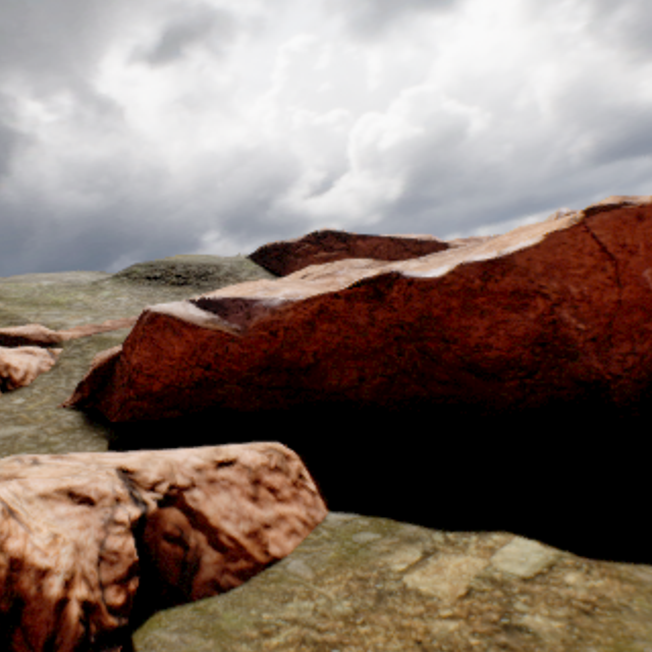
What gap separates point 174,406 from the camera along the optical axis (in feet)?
102

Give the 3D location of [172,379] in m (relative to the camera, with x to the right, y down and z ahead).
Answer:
(-7.45, 2.55, 30.30)

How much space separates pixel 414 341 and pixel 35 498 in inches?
724

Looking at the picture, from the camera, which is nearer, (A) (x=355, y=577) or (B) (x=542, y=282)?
(A) (x=355, y=577)

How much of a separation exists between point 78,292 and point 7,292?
8.28 m

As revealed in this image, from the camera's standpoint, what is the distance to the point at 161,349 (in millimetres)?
29573

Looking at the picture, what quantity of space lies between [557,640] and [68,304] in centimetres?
5371

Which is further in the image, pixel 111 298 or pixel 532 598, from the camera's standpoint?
pixel 111 298

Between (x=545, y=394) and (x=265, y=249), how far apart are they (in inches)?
2063

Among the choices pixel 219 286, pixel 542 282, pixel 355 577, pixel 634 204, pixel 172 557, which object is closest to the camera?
pixel 172 557

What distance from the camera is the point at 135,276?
240 feet

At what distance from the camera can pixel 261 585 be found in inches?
721

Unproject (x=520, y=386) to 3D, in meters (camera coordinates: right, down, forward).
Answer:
(7.92, 2.47, 30.33)

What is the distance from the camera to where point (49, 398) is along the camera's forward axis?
34352 millimetres

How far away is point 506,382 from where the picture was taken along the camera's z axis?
30.2 meters

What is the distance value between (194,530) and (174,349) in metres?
12.4

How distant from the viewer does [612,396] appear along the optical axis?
3062 cm

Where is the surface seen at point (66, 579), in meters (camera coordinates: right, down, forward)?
(-5.75, 5.56, 13.84)

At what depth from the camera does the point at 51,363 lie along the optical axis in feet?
132

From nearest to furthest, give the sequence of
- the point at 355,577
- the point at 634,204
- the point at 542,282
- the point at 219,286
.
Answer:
1. the point at 355,577
2. the point at 542,282
3. the point at 634,204
4. the point at 219,286

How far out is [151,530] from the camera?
1778 cm

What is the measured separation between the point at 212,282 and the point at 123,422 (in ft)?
129

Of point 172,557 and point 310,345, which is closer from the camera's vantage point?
point 172,557
